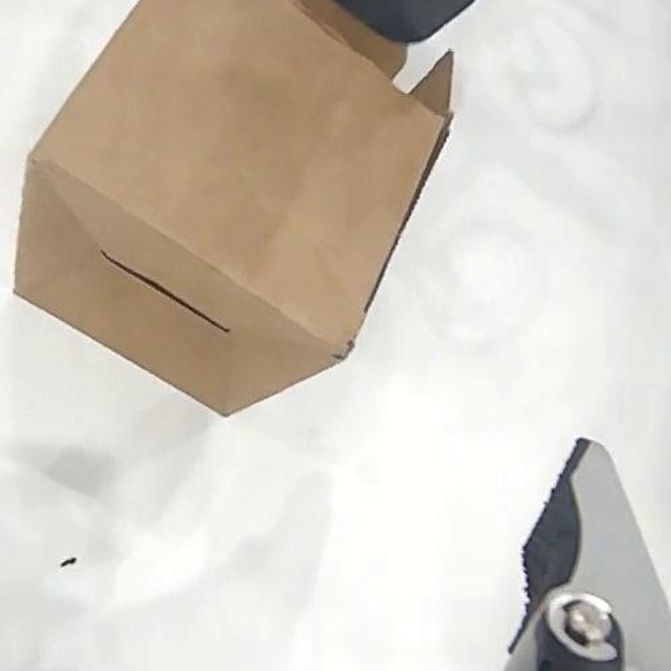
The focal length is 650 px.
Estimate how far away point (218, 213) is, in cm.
14.3
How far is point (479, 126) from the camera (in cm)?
29.6
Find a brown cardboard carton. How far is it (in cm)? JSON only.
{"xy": [217, 202], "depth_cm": 14.3}
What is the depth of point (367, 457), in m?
0.243
